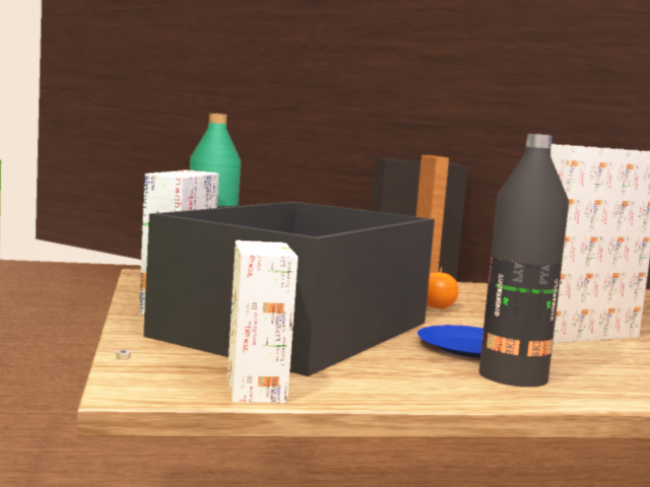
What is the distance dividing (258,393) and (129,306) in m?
0.466

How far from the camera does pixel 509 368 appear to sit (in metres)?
1.016

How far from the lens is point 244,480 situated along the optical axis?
2.315 metres

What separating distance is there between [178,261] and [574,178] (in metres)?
0.595

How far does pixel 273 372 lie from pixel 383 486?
158.5cm

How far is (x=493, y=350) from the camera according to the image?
1028mm

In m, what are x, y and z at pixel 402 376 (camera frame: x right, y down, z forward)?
(0.097, 0.167, 1.019)

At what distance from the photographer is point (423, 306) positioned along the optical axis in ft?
4.279

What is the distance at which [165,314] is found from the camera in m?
1.089

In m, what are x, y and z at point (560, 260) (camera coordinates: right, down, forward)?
(0.290, 0.021, 1.011)

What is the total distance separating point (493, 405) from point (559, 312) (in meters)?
0.360

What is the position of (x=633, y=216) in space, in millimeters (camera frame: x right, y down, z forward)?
(484, -42, 1288)

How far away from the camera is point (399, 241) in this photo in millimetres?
1185

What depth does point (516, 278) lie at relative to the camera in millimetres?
1001

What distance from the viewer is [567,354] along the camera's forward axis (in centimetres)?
119.2

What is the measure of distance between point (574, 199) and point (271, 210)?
0.476 metres

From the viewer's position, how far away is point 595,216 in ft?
4.103
